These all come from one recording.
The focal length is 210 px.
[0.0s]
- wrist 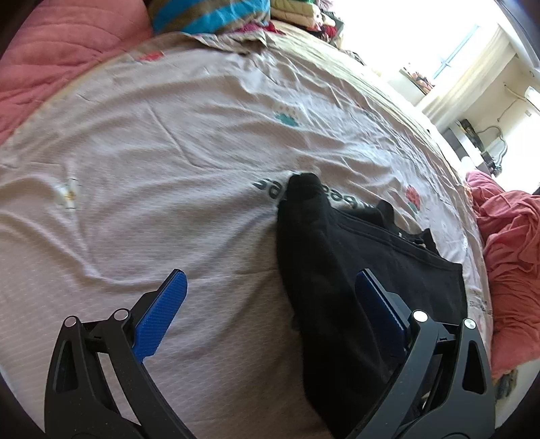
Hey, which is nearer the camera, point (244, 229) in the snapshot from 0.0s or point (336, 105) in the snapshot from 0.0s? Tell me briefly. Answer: Point (244, 229) in the snapshot from 0.0s.
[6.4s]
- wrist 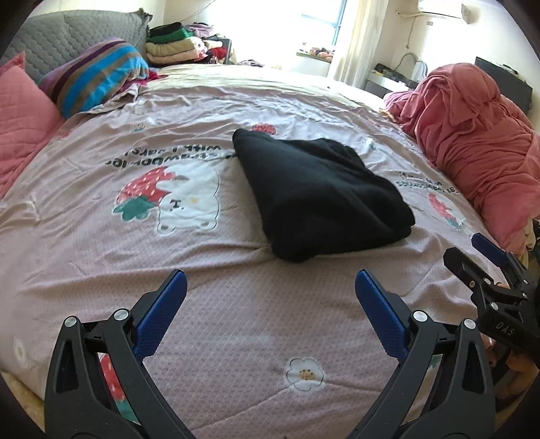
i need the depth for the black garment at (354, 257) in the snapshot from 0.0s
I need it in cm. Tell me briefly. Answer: Close to 18.3 centimeters.
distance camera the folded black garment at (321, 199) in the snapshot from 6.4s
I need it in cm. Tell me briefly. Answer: 19.7 centimeters, roughly.
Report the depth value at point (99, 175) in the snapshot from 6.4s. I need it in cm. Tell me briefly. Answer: About 25.4 centimeters from the camera.
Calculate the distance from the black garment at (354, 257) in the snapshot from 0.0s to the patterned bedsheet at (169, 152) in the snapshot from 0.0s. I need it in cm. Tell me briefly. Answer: Best guess: 20.5 centimeters.
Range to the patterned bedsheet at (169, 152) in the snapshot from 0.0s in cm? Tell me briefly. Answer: Close to 17.9 centimeters.
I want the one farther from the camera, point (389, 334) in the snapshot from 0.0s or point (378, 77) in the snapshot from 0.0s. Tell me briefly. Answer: point (378, 77) in the snapshot from 0.0s
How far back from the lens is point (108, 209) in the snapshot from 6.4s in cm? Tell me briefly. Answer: Depth: 21.5 centimeters.
